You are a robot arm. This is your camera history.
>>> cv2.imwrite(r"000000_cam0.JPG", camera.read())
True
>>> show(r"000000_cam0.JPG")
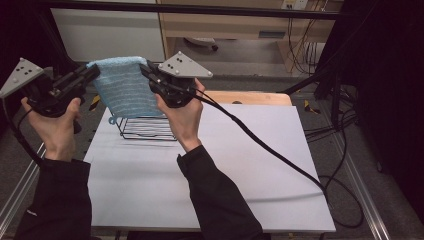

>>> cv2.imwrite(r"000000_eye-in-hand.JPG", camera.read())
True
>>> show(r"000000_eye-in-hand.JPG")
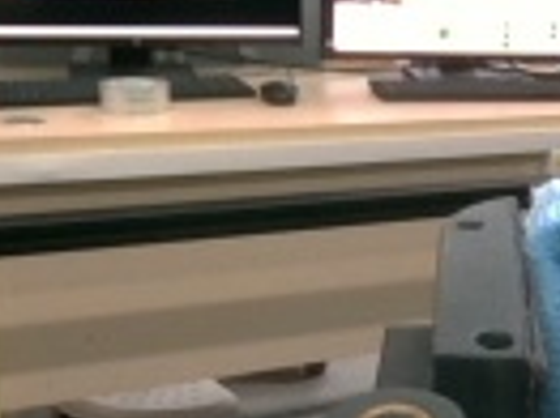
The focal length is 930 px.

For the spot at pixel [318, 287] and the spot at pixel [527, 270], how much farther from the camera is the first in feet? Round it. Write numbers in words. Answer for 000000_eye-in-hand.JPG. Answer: five feet
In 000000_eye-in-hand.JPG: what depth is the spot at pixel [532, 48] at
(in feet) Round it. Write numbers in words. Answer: six feet
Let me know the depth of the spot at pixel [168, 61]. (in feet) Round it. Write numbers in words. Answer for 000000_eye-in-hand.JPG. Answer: six feet
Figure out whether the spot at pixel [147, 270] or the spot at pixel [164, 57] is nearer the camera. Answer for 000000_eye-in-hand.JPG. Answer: the spot at pixel [147, 270]
